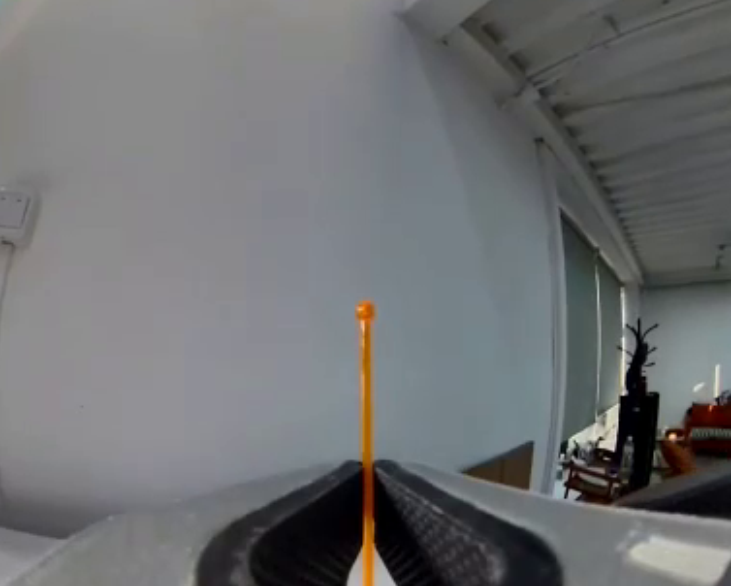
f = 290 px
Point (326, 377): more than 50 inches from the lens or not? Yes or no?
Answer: No
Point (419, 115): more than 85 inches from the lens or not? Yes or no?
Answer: No
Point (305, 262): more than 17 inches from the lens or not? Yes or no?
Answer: Yes
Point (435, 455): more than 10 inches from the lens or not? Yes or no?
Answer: Yes
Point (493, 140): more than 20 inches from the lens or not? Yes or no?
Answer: Yes
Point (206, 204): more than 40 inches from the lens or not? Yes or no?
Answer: No
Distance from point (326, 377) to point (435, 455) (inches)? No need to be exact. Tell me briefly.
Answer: Estimated: 17 inches.
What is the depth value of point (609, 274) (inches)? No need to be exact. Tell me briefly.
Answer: Approximately 120 inches.
